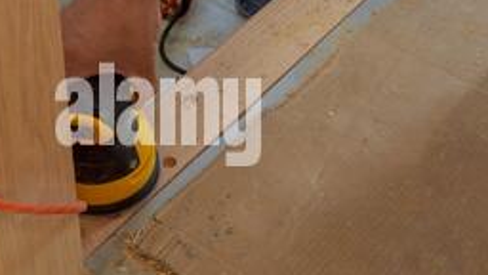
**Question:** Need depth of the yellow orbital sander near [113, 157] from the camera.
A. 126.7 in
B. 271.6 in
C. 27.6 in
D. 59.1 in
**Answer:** D

